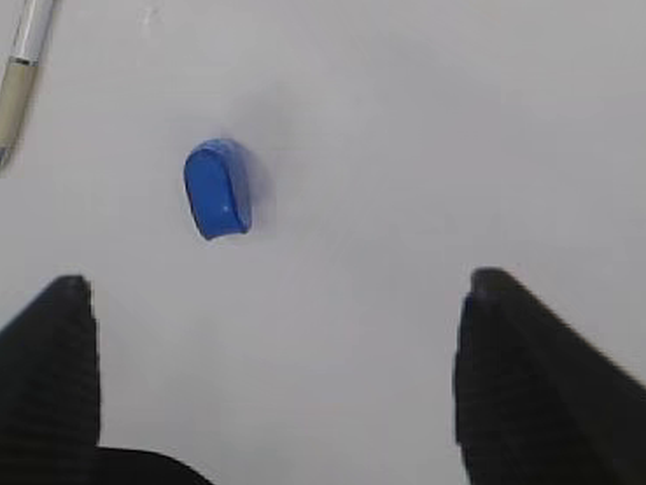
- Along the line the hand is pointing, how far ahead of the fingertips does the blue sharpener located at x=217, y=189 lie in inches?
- 7.7 inches
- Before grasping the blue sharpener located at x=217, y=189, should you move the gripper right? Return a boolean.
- false
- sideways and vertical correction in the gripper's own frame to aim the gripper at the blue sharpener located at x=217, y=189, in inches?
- 0.7 inches to the left, 3.6 inches down
